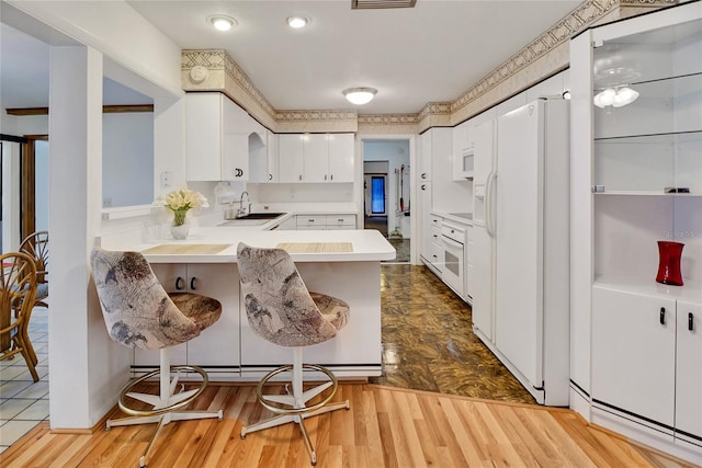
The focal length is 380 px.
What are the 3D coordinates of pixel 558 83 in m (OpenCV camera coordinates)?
(1.55, -1.12, 2.81)

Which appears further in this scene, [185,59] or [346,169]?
[346,169]

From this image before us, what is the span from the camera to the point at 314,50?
3.23 m

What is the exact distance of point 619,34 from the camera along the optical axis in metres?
1.83

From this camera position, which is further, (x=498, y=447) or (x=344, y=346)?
(x=344, y=346)

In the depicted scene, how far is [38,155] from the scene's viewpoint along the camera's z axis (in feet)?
16.6

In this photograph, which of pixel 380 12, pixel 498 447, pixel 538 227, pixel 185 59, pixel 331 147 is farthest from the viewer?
pixel 331 147

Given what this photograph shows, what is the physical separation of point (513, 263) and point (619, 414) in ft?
3.01

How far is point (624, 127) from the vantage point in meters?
1.99

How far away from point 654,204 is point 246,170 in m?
3.26

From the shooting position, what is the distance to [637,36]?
187 cm

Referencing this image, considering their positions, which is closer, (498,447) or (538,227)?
(498,447)

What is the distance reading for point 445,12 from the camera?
2.54 m

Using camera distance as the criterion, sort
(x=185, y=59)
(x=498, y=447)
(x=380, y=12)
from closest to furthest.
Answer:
(x=498, y=447)
(x=380, y=12)
(x=185, y=59)

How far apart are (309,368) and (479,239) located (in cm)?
161

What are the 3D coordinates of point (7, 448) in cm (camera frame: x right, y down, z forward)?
(-162, 101, 177)

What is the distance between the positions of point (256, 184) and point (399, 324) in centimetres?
347

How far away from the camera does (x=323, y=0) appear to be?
2.37 metres

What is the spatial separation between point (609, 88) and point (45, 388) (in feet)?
12.1

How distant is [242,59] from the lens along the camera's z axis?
3395 millimetres

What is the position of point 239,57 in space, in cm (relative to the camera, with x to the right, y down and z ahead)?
(-99, -156, 334)

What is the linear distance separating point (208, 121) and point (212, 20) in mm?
762

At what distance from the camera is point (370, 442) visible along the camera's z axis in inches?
70.4
